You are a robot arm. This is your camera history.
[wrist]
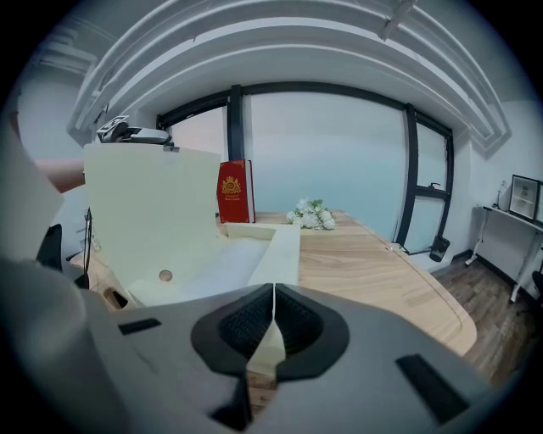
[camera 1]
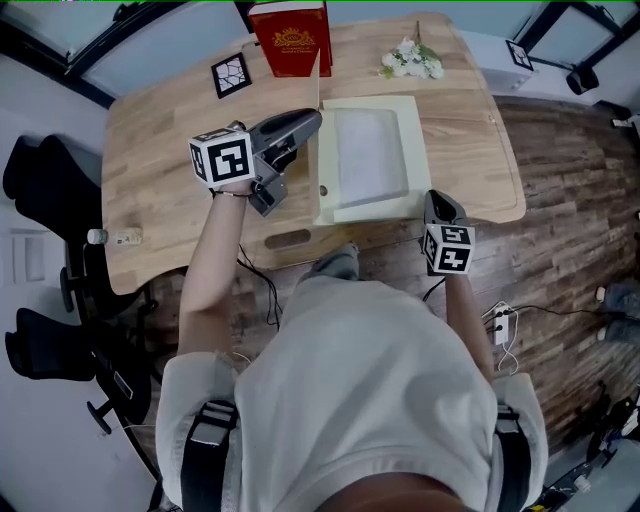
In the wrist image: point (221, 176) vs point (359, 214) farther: Point (359, 214).
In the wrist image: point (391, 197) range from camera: 39.1 inches.
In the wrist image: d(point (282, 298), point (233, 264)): 8.2 inches.
